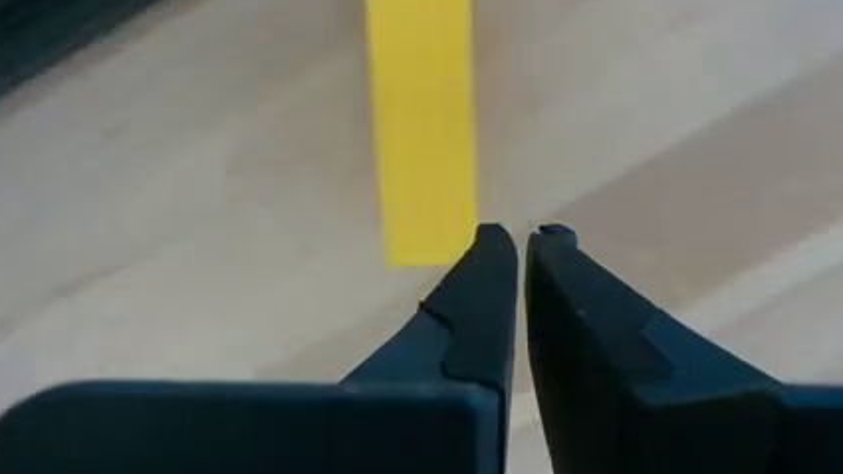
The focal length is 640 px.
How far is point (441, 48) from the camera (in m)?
0.150
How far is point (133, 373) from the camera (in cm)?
17.5
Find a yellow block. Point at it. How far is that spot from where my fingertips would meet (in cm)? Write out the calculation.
Where the fingertips would meet: pixel (513, 265), depth ~ 11.0 cm
Yellow block: pixel (419, 4), depth ~ 14.8 cm
Forward = object depth - fingertip depth = 14.8 - 11.0 = 3.8 cm
Right of the fingertips ~ -1.8 cm
Down from the fingertips ~ -5.3 cm
Straight-line distance = sqrt(forward**2 + right**2 + down**2) = sqrt(3.8**2 + (-1.8)**2 + (-5.3)**2) = 6.8 cm
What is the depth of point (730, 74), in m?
0.174
